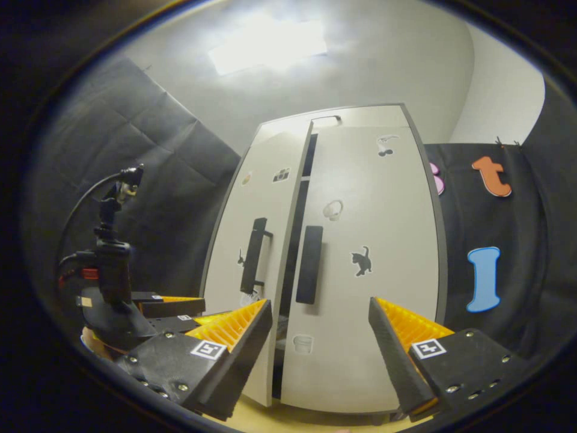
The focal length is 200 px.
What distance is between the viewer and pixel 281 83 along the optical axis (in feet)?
4.56

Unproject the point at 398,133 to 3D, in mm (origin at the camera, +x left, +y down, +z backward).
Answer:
(-270, -248, -391)

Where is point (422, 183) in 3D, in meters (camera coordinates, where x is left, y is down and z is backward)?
(-0.257, -0.077, -0.301)

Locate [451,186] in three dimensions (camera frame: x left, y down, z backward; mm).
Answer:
(-728, -164, -635)

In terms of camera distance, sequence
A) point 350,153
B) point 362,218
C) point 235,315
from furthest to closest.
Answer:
point 350,153
point 362,218
point 235,315

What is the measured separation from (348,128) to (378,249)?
39.4 centimetres

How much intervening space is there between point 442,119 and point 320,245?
99.44 inches

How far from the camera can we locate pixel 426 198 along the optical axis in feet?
0.93

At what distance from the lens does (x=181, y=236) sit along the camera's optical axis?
802mm

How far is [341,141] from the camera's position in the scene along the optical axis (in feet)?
1.49

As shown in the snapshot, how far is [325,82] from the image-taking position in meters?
1.36

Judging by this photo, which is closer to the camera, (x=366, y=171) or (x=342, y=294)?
(x=342, y=294)

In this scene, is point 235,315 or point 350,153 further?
point 350,153

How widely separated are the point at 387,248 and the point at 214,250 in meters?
0.37

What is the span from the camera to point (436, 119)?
59.87 inches

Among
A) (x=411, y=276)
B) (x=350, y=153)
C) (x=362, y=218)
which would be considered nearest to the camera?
(x=411, y=276)

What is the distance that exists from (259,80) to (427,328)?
6.582 feet

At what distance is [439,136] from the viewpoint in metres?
1.75

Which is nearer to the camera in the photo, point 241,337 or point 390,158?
point 241,337

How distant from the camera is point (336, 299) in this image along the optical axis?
276 mm

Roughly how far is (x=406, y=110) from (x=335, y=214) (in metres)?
0.45

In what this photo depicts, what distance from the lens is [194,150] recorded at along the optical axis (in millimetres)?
911

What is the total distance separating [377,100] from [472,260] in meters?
1.88
